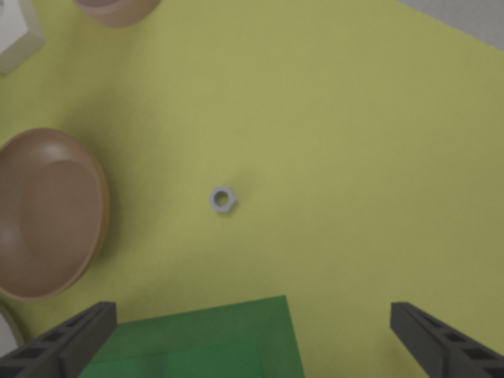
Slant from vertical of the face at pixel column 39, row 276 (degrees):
53°
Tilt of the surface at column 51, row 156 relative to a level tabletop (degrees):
32°
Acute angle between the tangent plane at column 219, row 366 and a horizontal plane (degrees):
0°
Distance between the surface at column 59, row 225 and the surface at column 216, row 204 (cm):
13.7 centimetres
